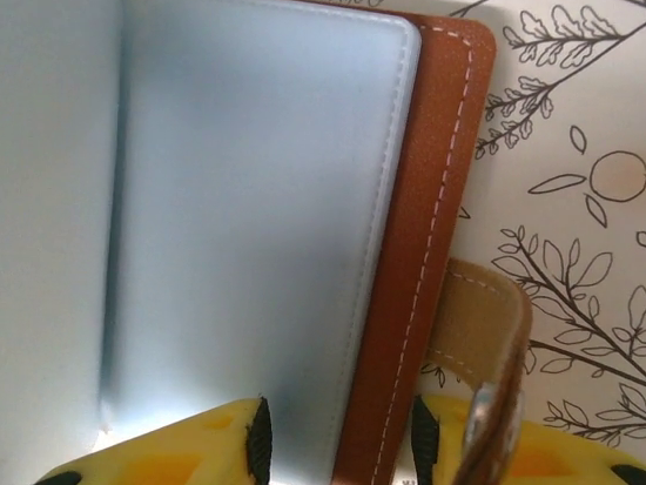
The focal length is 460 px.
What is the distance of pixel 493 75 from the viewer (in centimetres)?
8.1

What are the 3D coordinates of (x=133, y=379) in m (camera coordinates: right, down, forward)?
(-0.041, 0.030, 0.101)

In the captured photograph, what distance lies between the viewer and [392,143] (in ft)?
0.26

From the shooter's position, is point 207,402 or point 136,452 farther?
point 207,402

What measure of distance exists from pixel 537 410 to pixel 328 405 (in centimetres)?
4.1

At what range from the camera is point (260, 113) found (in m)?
0.08

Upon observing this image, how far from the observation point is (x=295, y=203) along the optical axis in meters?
0.09

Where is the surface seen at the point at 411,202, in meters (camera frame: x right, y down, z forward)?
(0.016, -0.007, 0.081)

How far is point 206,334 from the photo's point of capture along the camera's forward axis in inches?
3.72

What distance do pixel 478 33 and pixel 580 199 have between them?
34 mm

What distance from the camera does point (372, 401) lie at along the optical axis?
0.09 m

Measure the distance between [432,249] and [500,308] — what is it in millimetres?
17

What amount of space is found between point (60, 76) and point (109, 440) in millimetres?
81

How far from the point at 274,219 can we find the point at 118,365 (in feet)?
0.16

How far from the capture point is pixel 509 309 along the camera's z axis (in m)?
0.08

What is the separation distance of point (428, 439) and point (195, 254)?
5.8 cm

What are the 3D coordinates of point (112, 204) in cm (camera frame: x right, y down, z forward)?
(-4.2, -0.8, 9.3)

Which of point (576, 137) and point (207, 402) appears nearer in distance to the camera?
point (576, 137)

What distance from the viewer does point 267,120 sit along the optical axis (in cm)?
8.3

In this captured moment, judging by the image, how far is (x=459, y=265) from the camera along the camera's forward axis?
0.09 m
